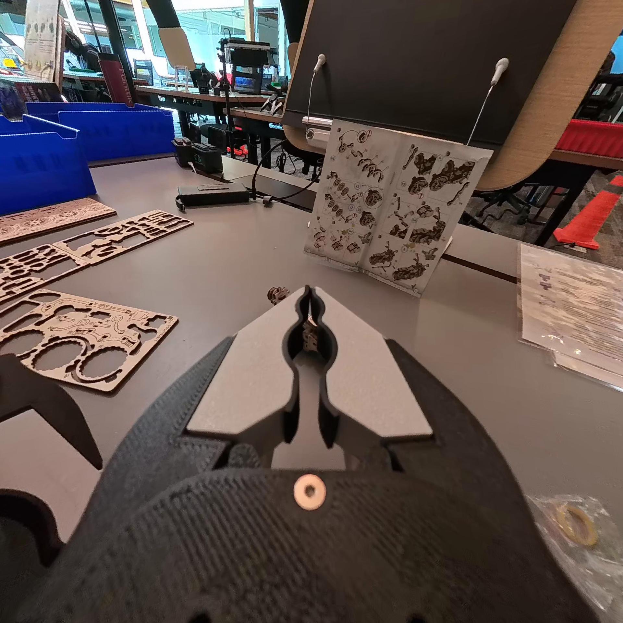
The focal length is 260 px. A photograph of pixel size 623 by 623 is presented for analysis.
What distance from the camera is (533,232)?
2409 mm

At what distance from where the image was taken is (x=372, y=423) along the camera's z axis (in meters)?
0.067

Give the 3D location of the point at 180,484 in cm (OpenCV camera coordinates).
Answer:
(-2.6, 3.5, 5.2)

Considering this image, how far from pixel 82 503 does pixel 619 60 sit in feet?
20.781

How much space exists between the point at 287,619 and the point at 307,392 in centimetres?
18.2

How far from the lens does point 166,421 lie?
66mm

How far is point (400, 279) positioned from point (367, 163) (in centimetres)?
14.6

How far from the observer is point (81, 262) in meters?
0.329

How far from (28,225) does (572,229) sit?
337.6 centimetres

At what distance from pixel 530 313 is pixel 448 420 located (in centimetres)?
34.4

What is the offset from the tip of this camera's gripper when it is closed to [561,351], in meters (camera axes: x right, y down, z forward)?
(0.262, 0.056, 0.121)

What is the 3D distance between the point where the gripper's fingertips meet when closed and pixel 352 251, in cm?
22.0

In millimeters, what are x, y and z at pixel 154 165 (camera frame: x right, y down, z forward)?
(-412, -384, 688)

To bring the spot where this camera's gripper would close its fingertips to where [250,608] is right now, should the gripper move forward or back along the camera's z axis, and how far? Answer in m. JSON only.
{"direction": "back", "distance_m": 0.115}

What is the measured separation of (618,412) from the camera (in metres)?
0.223

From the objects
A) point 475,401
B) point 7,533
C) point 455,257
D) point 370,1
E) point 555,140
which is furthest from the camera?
point 455,257

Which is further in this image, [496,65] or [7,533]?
[496,65]

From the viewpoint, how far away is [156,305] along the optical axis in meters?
0.284

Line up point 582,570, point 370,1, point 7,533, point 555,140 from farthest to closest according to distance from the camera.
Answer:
point 370,1 > point 555,140 > point 582,570 > point 7,533

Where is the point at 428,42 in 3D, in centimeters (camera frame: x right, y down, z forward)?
(12.6, -29.0, 28.2)

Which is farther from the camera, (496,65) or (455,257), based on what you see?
(455,257)

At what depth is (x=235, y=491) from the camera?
50 millimetres

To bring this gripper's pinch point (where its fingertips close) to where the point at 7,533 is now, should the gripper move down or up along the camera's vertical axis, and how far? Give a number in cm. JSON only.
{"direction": "down", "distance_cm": 10.7}

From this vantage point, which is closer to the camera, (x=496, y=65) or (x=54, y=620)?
(x=54, y=620)

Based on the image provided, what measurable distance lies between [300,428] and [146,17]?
26.387 feet

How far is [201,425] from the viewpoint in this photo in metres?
0.065

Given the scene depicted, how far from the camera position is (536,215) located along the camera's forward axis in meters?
2.696
